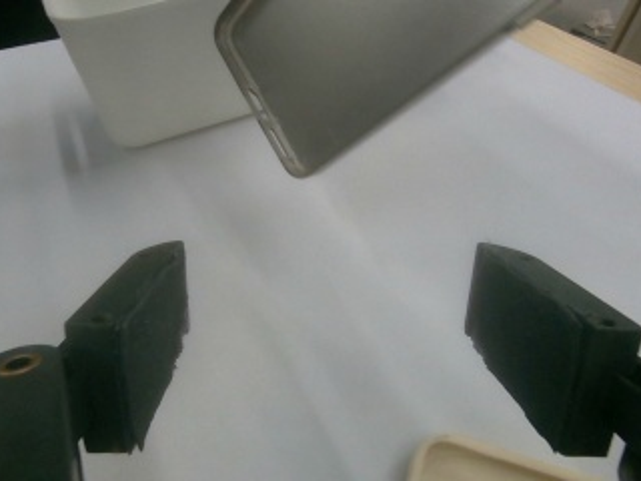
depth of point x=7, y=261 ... 23cm
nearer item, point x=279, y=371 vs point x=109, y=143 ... Point x=279, y=371
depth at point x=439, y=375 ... 20cm
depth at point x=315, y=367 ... 20cm
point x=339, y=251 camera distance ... 24cm
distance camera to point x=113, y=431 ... 7cm
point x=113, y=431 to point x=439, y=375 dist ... 16cm
